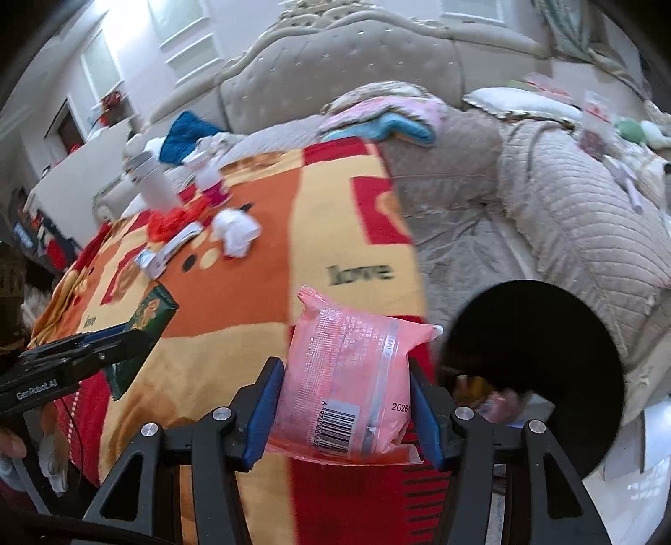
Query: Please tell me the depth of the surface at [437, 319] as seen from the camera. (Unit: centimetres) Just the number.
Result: 73.8
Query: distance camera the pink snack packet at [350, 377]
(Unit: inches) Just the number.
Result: 3.8
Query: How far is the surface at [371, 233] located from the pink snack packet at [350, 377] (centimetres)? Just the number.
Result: 19.8
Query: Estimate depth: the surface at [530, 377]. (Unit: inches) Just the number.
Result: 10.1
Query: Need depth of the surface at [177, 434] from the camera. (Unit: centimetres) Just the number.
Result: 6.5
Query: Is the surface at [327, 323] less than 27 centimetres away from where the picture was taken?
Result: yes
